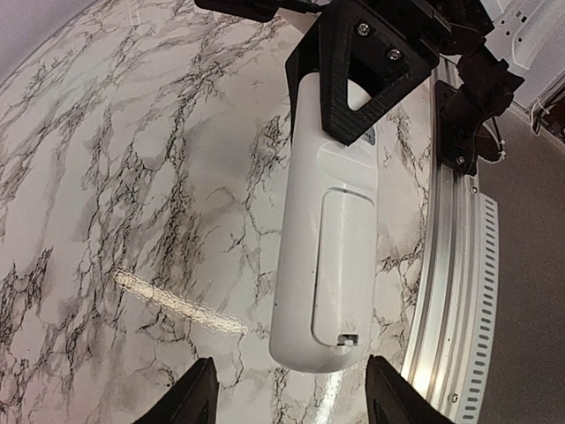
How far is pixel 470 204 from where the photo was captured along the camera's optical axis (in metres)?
0.36

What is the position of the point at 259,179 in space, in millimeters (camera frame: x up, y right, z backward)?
(41, -31, -317)

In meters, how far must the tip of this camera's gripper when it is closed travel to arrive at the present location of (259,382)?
0.17

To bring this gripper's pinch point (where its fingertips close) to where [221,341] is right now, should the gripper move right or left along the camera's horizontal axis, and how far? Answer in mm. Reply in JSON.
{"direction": "left", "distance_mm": 61}

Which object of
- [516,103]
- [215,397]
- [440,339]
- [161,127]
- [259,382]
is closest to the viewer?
[215,397]

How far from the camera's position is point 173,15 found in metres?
0.43

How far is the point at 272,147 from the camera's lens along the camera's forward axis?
1.106 feet

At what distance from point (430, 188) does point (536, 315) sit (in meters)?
0.25

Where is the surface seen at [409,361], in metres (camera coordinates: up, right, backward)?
(-0.146, 0.124, -0.263)

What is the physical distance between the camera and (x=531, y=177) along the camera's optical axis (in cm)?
41.6

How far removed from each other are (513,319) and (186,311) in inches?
15.54

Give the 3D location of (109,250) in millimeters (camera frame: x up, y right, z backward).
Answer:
(-32, -177, -259)

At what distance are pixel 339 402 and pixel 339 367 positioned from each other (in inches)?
6.93

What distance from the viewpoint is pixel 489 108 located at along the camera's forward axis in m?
0.32

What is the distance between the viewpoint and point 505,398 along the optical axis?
0.26 metres

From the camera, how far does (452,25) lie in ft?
0.60

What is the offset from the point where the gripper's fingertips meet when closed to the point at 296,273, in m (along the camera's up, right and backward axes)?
(0.033, 0.002, -0.017)

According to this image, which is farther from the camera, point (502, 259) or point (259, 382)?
point (502, 259)

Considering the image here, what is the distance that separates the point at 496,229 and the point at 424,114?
205 millimetres

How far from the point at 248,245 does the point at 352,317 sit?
0.19 meters

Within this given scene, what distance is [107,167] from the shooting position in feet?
0.96

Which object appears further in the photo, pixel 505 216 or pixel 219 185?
pixel 505 216

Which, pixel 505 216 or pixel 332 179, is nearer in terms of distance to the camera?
pixel 332 179

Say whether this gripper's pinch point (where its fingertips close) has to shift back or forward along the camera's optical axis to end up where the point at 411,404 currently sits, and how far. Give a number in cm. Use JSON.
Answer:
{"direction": "back", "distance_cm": 3.3}

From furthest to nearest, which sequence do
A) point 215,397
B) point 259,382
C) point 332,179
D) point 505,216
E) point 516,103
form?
point 516,103 → point 505,216 → point 259,382 → point 332,179 → point 215,397

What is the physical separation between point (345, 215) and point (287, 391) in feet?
0.65

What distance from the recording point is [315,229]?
112 millimetres
